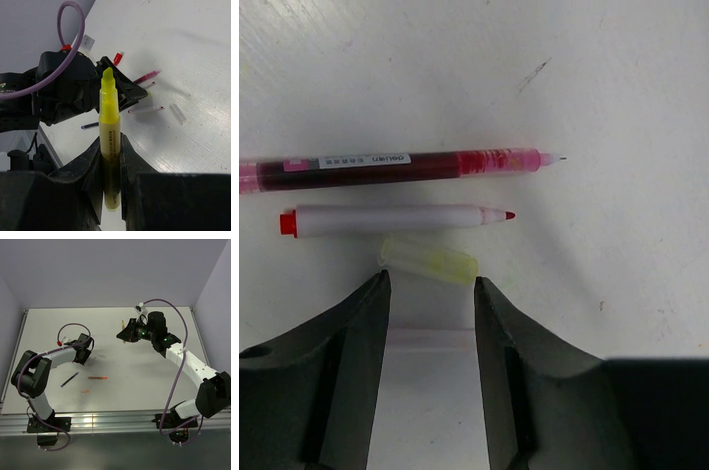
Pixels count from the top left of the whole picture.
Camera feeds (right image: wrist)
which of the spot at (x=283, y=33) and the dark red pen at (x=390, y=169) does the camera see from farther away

My answer is the dark red pen at (x=390, y=169).

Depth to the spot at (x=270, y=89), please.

About 11.1 centimeters.

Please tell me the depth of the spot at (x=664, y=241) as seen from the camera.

It's roughly 21.0 centimeters from the lens.

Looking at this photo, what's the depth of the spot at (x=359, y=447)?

The depth is 9.7 centimeters.

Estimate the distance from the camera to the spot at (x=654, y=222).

It's roughly 20.1 centimeters from the lens.

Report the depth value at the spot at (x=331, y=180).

Roughly 12.4 centimeters.

